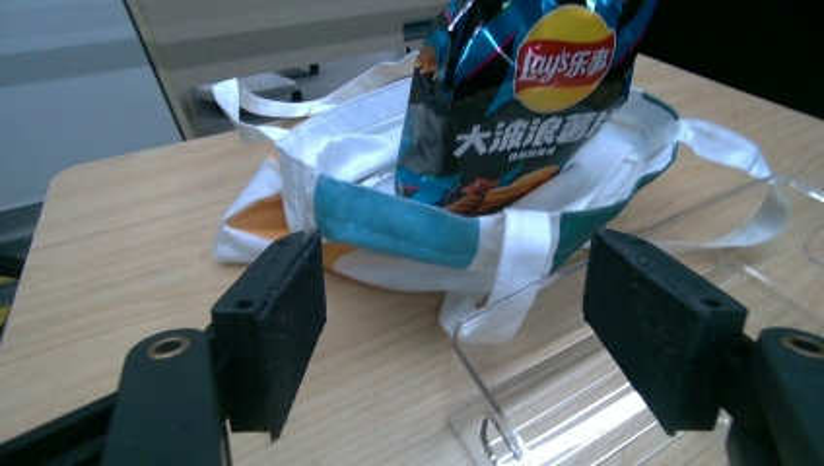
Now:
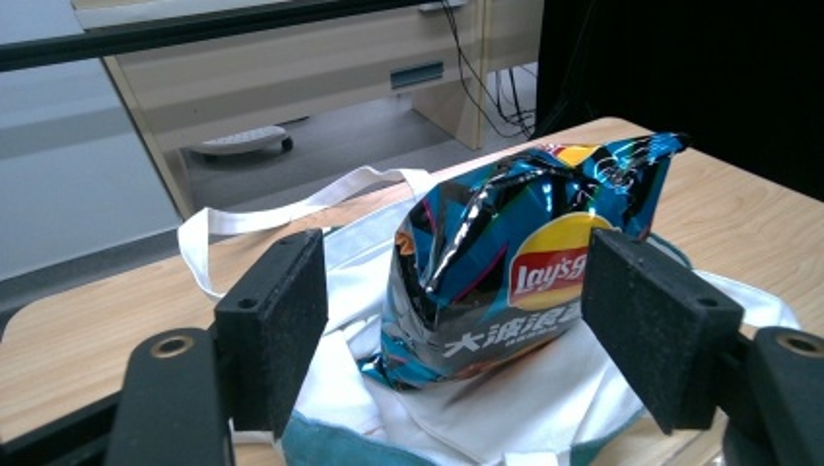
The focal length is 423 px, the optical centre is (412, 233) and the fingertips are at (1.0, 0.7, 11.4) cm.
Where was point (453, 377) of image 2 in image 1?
[460, 194]
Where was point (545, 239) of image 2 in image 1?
[548, 27]
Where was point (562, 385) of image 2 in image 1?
[557, 204]
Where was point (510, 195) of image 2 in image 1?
out of view
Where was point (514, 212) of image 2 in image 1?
[523, 2]
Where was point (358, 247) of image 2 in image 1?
[376, 116]
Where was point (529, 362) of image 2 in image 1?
[529, 197]
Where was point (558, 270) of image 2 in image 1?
[558, 62]
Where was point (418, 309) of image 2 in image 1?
[436, 100]
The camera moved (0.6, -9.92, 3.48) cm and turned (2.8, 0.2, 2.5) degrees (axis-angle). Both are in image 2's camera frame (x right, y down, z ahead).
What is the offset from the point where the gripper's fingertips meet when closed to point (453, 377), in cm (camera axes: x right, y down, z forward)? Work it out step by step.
Match in image 1: (460, 194)
Lens distortion: small
With the camera's turn undone = (460, 194) rotated by (-2.8, -0.2, -2.5) degrees = (457, 213)
Shift in y = 213 - 377 = -164 px
Pixels from centre = 213 - 233 = -20 px
Depth = (focal length * move down - pixels from centre * move ahead) / shift = (423 * (-9.92) - (-20) * 3.48) / (-164) = (-4196.16 - (-69.6)) / (-164) = -4126.56 / (-164) = 25.2 cm
Right of the camera = (x - centre x) * depth / focal length = (453 - 412) * 25.2 / 423 = 2.4 cm
Down from the camera = (y - centre y) * depth / focal length = (377 - 233) * 25.2 / 423 = 8.6 cm
From the fingertips = (right, down, depth) - fingertips = (2.4, 8.6, 25.2) - (1.0, 0.7, 11.4) = (1.4, 7.9, 13.8) cm
Would the fingertips close on that exact spot? no
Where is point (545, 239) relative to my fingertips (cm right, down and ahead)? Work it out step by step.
Match in image 1: (548, 27)
Lens distortion: small
With the camera's turn undone = (548, 27) rotated by (-2.8, -0.2, -2.5) degrees = (535, 47)
Shift in y = 47 - 239 = -192 px
Pixels from centre = 47 - 233 = -186 px
Depth = (focal length * move down - pixels from centre * move ahead) / shift = (423 * (-9.92) - (-186) * 3.48) / (-192) = (-4196.16 - (-647.28)) / (-192) = -3548.88 / (-192) = 18.5 cm
Right of the camera = (x - centre x) * depth / focal length = (545 - 412) * 18.5 / 423 = 5.8 cm
Down from the camera = (y - centre y) * depth / focal length = (239 - 233) * 18.5 / 423 = 0.3 cm
From the fingertips = (right, down, depth) - fingertips = (5.8, 0.3, 18.5) - (1.0, 0.7, 11.4) = (4.8, -0.4, 7.1) cm
Would the fingertips close on that exact spot? no
